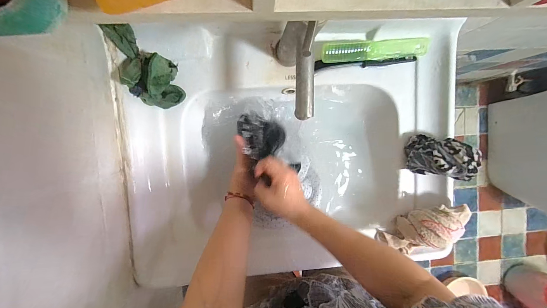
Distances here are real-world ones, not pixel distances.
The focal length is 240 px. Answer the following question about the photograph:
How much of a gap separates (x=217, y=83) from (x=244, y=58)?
0.067m

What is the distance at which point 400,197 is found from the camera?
0.497m

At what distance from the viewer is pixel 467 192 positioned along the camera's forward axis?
137.6cm

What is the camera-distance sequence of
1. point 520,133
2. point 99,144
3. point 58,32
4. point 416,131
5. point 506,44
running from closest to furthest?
point 58,32
point 99,144
point 416,131
point 506,44
point 520,133

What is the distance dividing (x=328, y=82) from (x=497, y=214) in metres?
1.536

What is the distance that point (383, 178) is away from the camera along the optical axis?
0.513 meters

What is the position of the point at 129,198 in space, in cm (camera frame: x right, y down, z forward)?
(-24.8, 7.7, 41.3)

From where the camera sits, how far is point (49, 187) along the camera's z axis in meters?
0.267

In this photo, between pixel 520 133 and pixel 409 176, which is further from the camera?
pixel 520 133

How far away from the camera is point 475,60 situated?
774mm

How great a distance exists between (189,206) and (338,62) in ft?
1.304

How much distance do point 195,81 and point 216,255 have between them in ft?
1.002

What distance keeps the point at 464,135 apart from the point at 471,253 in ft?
2.283

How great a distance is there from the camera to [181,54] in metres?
0.426

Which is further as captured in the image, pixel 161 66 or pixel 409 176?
pixel 409 176

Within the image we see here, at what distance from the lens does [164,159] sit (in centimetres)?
44.5

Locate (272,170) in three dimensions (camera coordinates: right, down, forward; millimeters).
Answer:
(-1, 27, 395)

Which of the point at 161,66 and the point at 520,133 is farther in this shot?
the point at 520,133

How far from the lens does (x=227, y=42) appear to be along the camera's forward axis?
0.429m

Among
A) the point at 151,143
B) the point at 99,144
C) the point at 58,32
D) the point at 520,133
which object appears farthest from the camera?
the point at 520,133

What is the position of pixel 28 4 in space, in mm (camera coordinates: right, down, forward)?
(-150, -92, 146)

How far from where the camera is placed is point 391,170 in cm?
50.1

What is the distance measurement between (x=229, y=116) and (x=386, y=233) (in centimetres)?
39.7
